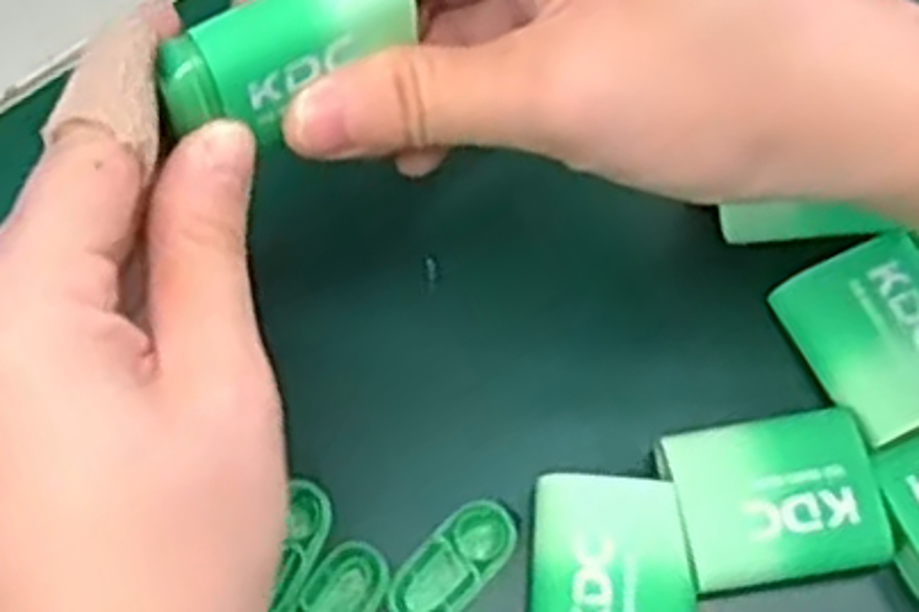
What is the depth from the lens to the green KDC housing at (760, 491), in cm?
29.5
